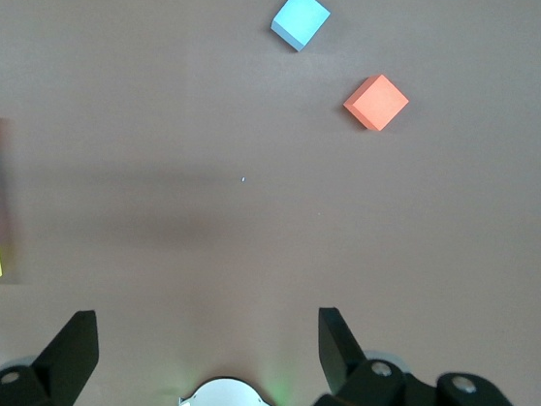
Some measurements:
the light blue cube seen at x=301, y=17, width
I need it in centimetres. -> 5.9 cm
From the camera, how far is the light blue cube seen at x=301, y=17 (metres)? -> 0.544 m
